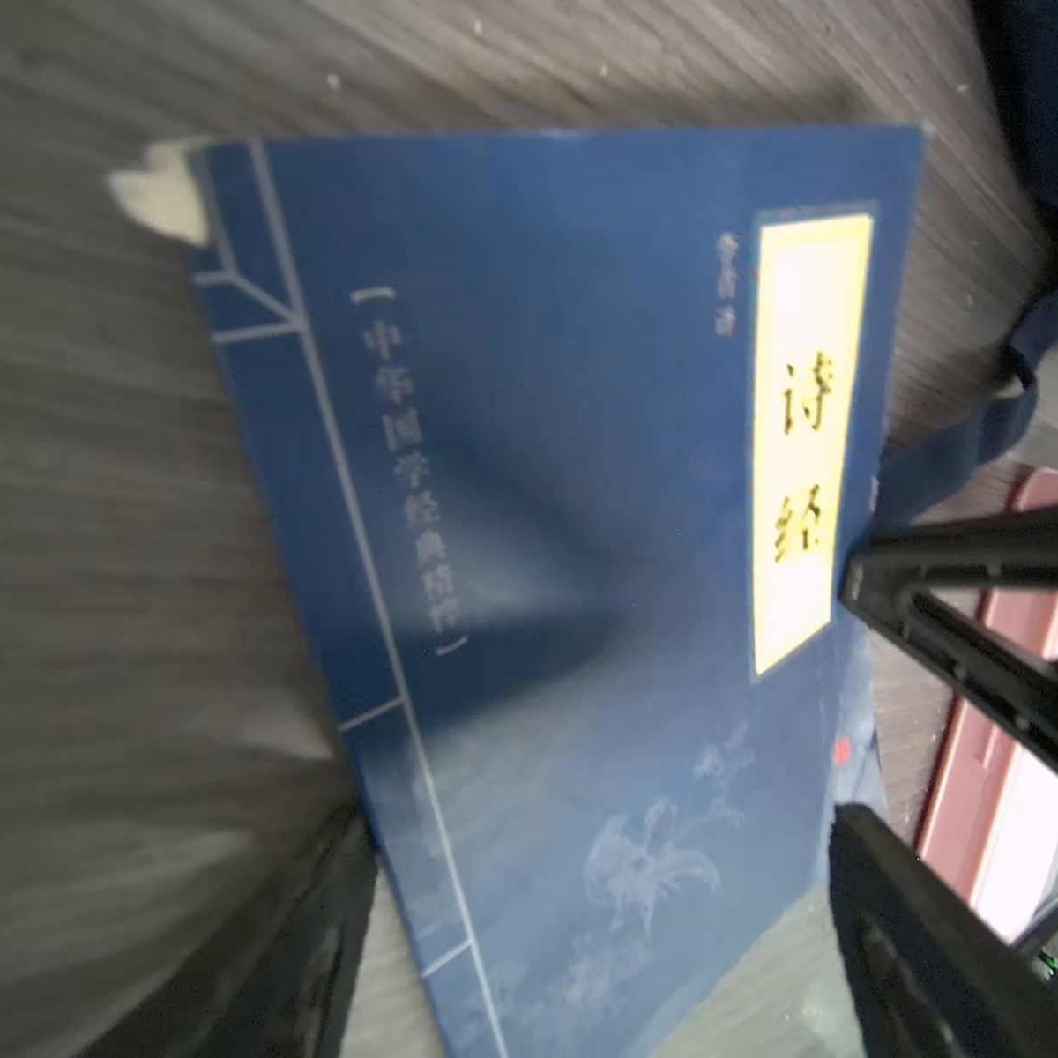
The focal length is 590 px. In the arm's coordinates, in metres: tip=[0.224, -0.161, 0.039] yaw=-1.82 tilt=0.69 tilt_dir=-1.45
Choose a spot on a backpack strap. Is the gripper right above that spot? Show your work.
Backpack strap: at (924, 472)
Spot straight below the gripper: (553, 811)
Gap right in the picture ≈ 0.130 m
Gap up in the picture ≈ 0.042 m
Picture right, in the arm's axes = (cos(yaw), sin(yaw)) = (cos(-1.82), sin(-1.82)) = (-0.247, -0.969)
Picture up, in the arm's axes = (-sin(yaw), cos(yaw)) = (0.969, -0.247)
Move = gap right * picture right + gap up * picture up = 0.130 * (-0.247, -0.969) + 0.042 * (0.969, -0.247) = (0.009, -0.136) m
Goal = tip + move = (0.224, -0.161) + (0.009, -0.136) = (0.233, -0.297) m
Distance to move = sqrt(0.009^2 + (-0.136)^2) = 0.136 m
Lined up (within 0.02 m)? 0.136 >= 0.02, so no
